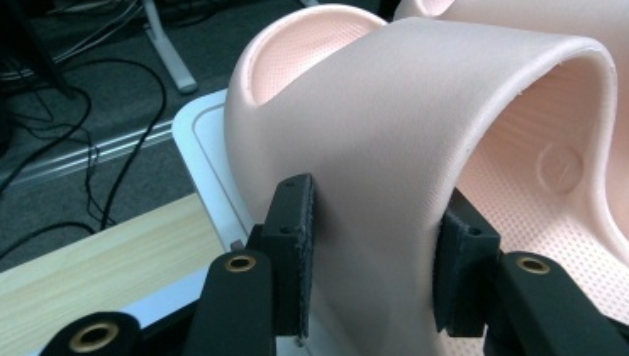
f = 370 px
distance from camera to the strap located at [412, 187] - 3 inches
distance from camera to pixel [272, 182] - 5 inches
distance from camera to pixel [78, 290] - 13 inches
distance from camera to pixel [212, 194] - 6 inches
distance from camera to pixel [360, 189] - 3 inches
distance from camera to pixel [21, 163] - 47 inches
